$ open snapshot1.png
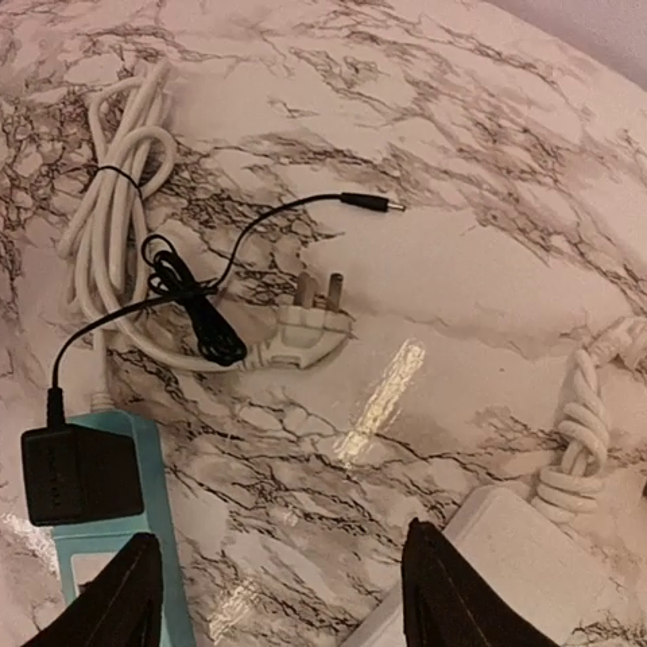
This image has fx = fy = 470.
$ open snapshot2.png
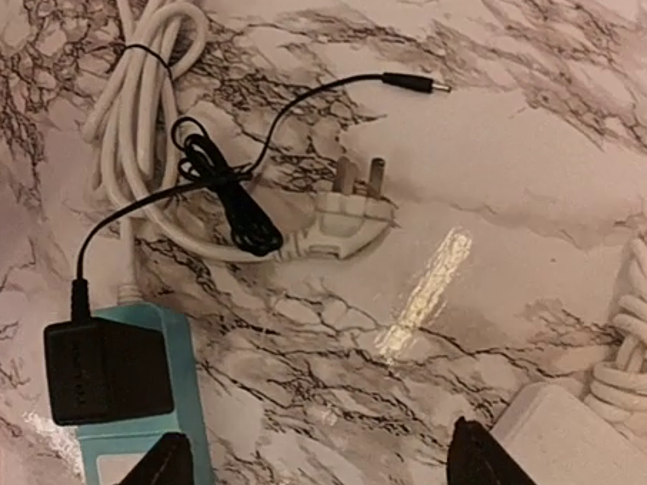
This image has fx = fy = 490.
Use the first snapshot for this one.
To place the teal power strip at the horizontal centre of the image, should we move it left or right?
right
